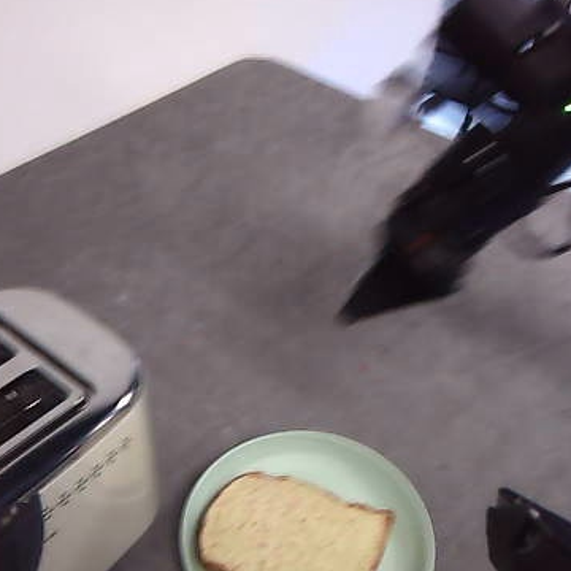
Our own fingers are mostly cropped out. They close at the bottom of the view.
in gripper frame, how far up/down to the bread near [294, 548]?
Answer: It's 9.9 in down in the gripper's frame.
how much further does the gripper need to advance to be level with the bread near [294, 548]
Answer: I'd say 14.5 in.
